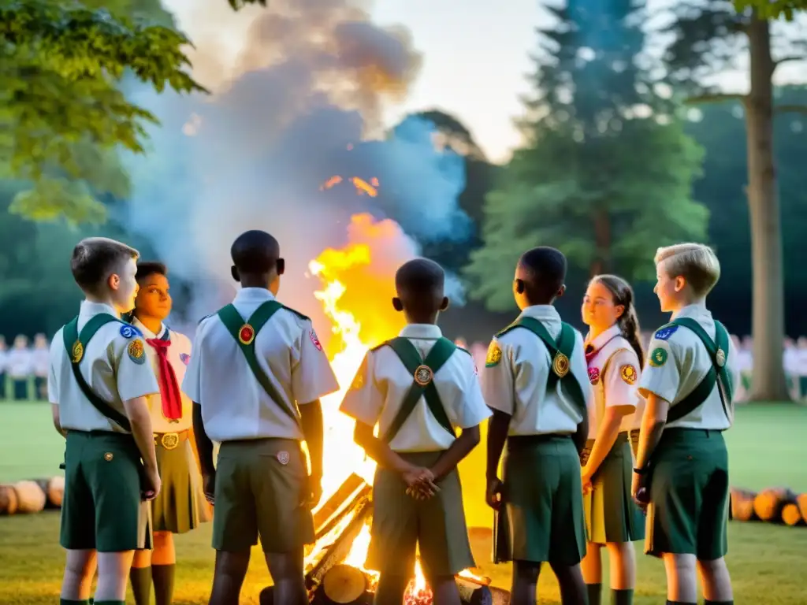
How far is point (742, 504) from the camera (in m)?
9.98
